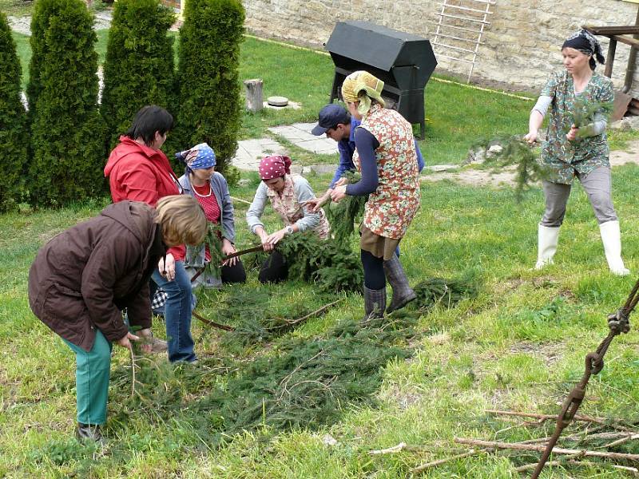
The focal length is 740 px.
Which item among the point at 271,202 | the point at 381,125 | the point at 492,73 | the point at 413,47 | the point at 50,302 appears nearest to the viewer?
the point at 50,302

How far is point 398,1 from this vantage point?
1867 centimetres

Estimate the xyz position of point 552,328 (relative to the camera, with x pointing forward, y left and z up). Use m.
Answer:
(4.86, -1.53, -0.59)

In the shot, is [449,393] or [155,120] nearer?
[449,393]

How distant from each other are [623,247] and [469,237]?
4.94 ft

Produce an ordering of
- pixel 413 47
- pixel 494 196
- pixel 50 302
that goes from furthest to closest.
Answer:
1. pixel 413 47
2. pixel 494 196
3. pixel 50 302

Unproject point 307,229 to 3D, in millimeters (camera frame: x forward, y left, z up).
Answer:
(6434, 108, 87)

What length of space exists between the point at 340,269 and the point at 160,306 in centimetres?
154

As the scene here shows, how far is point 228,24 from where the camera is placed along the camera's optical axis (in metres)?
9.98

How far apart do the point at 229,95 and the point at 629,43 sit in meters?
7.09

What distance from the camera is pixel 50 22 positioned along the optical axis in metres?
9.27

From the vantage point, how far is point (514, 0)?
16.3 meters

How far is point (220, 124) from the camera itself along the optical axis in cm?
1023

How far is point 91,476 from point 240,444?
80cm

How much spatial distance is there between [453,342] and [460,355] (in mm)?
255

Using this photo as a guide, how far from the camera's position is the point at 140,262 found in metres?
3.83

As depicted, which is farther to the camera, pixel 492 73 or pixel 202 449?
pixel 492 73

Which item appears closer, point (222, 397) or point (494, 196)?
point (222, 397)

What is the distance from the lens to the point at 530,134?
5082 mm

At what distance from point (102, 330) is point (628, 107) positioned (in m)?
12.2

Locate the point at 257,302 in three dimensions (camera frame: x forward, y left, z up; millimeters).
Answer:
(6246, 524, -538)

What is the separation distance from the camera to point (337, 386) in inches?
168

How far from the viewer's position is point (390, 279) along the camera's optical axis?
18.0ft
